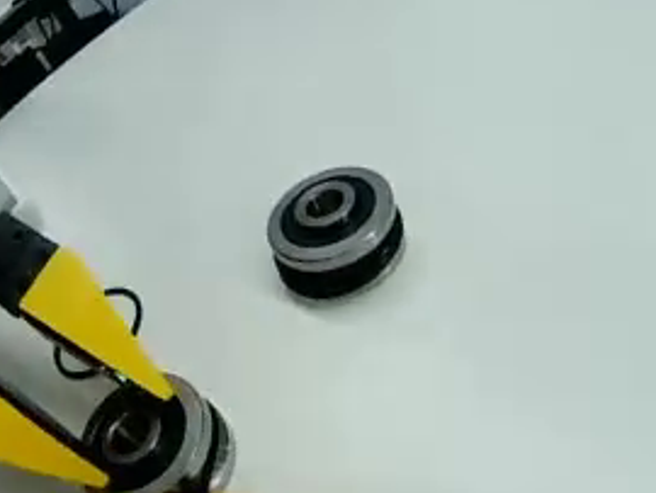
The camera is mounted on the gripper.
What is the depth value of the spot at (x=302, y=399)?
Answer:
Maybe 136 millimeters.
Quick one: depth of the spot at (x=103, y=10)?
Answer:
The depth is 2274 millimeters.
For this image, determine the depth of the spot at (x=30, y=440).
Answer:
About 102 millimeters from the camera.
